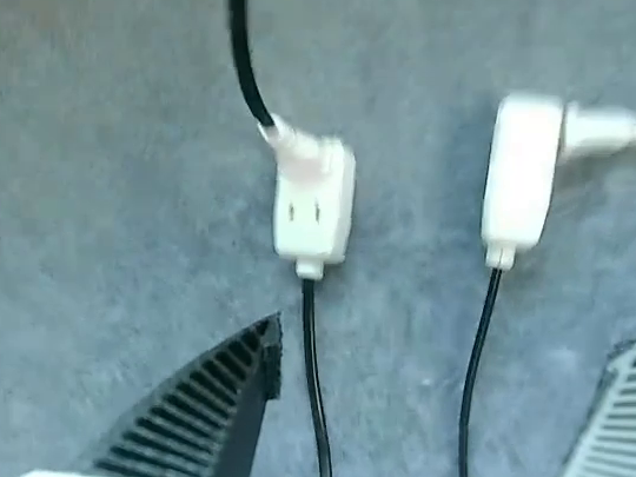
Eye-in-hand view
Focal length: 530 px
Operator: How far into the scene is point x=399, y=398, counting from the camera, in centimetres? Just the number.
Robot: 21.5
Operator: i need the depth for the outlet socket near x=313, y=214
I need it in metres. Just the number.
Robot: 0.216
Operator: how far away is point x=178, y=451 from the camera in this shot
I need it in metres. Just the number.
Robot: 0.088
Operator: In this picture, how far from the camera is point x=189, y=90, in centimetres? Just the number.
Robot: 26.9
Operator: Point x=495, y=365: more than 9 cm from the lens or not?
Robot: yes
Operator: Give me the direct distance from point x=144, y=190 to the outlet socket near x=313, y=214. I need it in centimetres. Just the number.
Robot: 10.6
